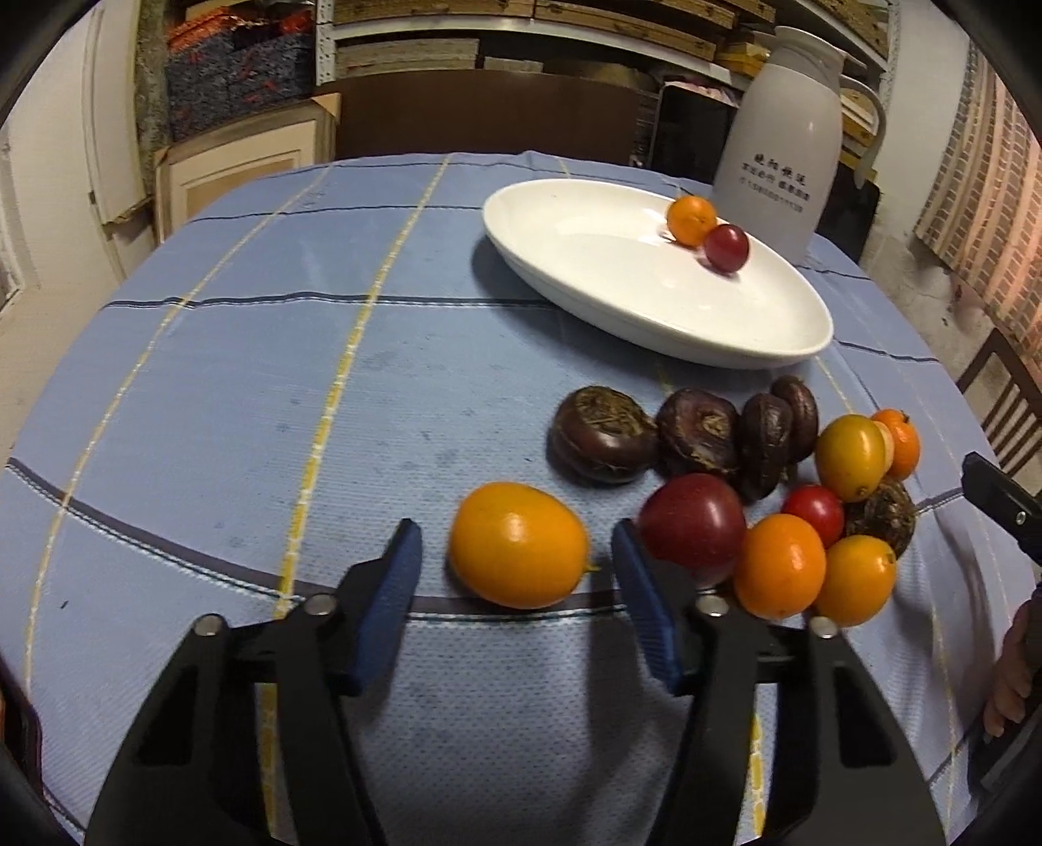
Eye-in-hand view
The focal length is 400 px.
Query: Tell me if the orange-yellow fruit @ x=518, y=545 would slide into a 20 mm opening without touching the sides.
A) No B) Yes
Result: A) No
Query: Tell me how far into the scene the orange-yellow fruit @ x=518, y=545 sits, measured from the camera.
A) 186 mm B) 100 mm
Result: B) 100 mm
